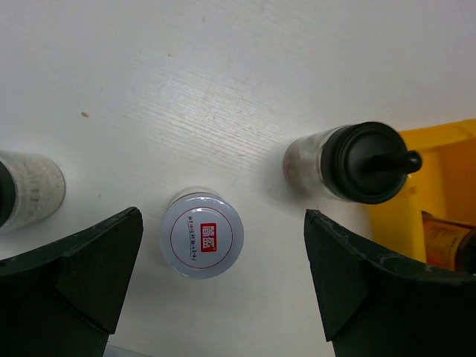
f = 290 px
The arm's lateral step to align the jaws with the yellow tray @ column 442, row 189 is 25 cm to the right.
The left/right displacement of the grey-lidded jar @ column 361, row 163 relative to the tool tip is 10 cm to the right.
The fingertips would come level with the grey-lidded jar @ column 361, row 163 after a forward move of 6 cm.
